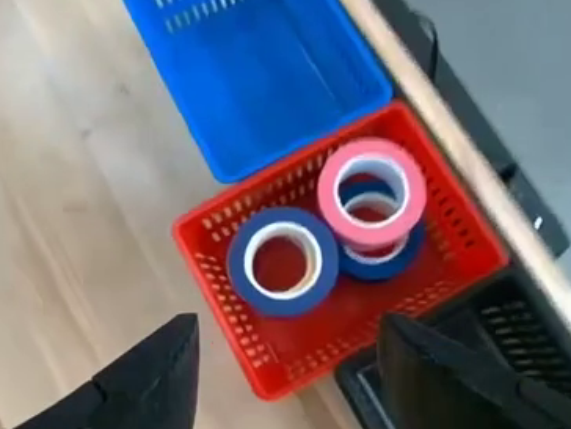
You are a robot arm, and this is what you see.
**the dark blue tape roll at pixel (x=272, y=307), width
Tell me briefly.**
Close to 6.2 cm.

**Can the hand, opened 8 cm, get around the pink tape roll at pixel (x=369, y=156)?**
yes

